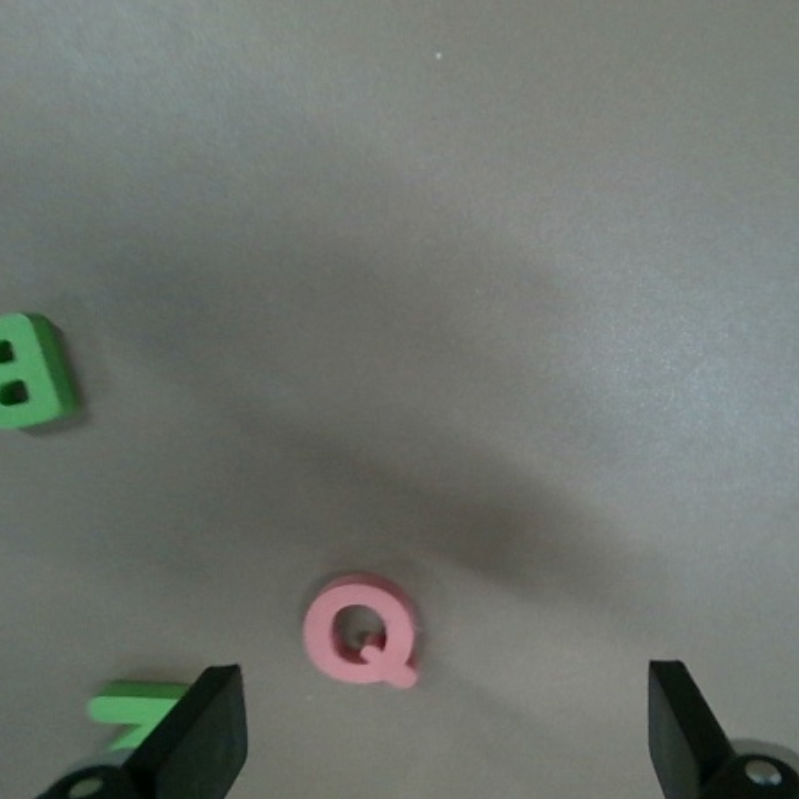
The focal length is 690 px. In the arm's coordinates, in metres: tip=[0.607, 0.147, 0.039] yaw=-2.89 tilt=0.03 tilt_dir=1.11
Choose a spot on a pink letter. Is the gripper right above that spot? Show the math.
Pink letter: at (384, 658)
Where the gripper would land: (458, 601)
Gap right in the picture ≈ -0.023 m
Gap up in the picture ≈ -0.016 m
Picture right, in the arm's axes = (cos(yaw), sin(yaw)) = (cos(-2.89), sin(-2.89)) = (-0.969, -0.249)
Picture up, in the arm's axes = (-sin(yaw), cos(yaw)) = (0.249, -0.969)
Move = gap right × picture right + gap up × picture up = -0.023 × (-0.969, -0.249) + (-0.016) × (0.249, -0.969) = (0.018, 0.021) m
New position = tip + move = (0.607, 0.147) + (0.018, 0.021) = (0.625, 0.168) m
Distance to move = √(0.018² + 0.021²) = 0.028 m
Lined up (within 0.02 m)? 0.028 ≥ 0.02, so no
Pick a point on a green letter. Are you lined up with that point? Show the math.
Green letter: at (22, 388)
Where the gripper would land: (458, 601)
Gap right in the picture ≈ -0.127 m
Gap up in the picture ≈ 0.067 m
Picture right, in the arm's axes = (cos(yaw), sin(yaw)) = (cos(-2.89), sin(-2.89)) = (-0.969, -0.249)
Picture up, in the arm's axes = (-sin(yaw), cos(yaw)) = (0.249, -0.969)
Move = gap right × picture right + gap up × picture up = -0.127 × (-0.969, -0.249) + 0.067 × (0.249, -0.969) = (0.140, -0.033) m
New position = tip + move = (0.607, 0.147) + (0.140, -0.033) = (0.747, 0.114) m
Distance to move = √(0.140² + (-0.033)²) = 0.144 m
Lined up (within 0.02 m)? 0.144 ≥ 0.02, so no
